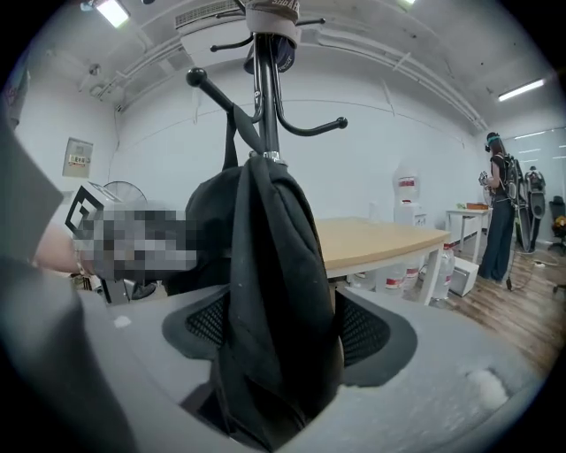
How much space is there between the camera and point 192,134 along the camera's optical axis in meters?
1.180

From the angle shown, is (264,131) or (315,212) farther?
(315,212)

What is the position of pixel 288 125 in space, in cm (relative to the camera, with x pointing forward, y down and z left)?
(19.4, -16.2, -0.8)

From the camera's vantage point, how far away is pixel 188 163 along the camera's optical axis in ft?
3.996

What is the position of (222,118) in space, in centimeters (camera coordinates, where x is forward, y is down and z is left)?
(117.2, -114.8, 67.5)

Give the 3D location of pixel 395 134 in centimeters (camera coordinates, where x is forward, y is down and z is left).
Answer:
(122.9, -112.6, -143.8)

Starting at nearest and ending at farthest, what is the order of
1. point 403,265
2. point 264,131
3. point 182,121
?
point 264,131, point 403,265, point 182,121

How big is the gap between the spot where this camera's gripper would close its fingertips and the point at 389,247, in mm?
453

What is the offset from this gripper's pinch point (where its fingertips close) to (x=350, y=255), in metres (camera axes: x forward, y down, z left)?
(0.264, 0.045, -0.207)

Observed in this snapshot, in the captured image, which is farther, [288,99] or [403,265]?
[288,99]

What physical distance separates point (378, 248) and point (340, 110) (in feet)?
5.329

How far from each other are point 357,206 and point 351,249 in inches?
43.50

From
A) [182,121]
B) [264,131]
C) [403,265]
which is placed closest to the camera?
[264,131]

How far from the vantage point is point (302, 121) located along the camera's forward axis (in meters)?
1.206

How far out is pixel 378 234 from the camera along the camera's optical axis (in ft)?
1.780

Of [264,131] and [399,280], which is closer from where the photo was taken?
[264,131]

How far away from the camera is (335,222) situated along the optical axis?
1009 millimetres

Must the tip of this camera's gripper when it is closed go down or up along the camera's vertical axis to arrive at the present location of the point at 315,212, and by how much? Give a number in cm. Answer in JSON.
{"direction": "up", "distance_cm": 15.1}

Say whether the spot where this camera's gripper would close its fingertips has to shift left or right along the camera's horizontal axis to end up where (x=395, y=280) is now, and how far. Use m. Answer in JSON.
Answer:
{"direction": "right", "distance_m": 0.986}

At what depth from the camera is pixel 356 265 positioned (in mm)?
369

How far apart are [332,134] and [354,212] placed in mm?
866

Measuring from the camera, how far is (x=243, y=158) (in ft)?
4.042

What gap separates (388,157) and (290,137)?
1.190 metres

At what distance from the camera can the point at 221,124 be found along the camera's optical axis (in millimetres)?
1182

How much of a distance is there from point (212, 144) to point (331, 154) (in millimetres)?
1252

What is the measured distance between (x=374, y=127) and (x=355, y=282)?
178.8 centimetres

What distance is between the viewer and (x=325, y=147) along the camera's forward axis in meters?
1.244
